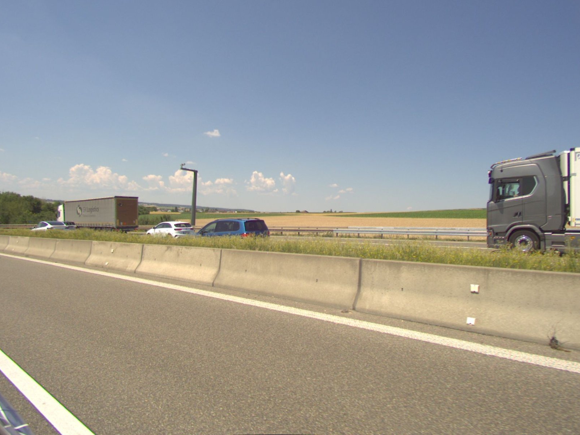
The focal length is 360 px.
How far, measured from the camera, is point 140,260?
33.5 ft

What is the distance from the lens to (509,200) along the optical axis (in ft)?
49.8

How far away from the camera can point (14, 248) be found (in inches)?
711

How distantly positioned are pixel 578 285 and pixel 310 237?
532cm

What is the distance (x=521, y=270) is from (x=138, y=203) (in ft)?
126

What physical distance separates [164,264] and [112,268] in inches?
105

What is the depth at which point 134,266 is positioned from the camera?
33.7 feet

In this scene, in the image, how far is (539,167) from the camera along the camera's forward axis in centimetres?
1454

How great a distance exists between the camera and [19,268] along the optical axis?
1193cm

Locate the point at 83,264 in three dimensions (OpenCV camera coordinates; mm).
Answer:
(-7177, 1571, 12312)

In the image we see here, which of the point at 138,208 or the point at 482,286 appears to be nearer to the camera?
the point at 482,286

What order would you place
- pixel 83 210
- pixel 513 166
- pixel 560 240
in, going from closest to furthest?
pixel 560 240, pixel 513 166, pixel 83 210

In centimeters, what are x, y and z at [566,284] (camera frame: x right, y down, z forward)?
(316, 74, 426)

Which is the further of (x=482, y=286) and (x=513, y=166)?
(x=513, y=166)

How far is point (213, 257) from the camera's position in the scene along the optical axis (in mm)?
8190

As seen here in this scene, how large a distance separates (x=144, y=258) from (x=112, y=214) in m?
30.6

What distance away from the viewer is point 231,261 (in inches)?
308

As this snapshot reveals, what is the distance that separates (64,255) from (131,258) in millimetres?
5093

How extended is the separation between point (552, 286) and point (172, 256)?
786 cm

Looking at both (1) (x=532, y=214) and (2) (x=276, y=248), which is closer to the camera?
(2) (x=276, y=248)

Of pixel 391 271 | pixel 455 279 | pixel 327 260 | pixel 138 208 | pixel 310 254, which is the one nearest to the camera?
pixel 455 279

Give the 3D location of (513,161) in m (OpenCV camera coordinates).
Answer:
(9.19, -2.25, 15.23)

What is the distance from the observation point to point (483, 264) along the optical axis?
226 inches
